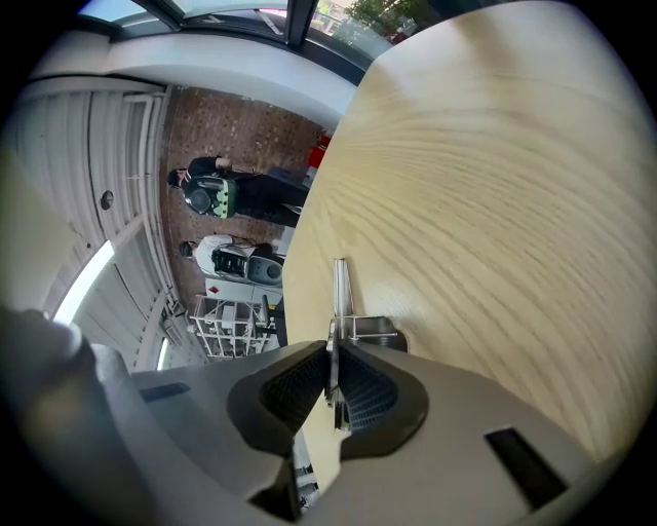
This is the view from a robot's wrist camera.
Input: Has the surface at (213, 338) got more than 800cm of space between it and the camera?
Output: No.
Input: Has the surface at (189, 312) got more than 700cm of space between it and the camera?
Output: No.
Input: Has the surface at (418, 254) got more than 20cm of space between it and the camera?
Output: No.
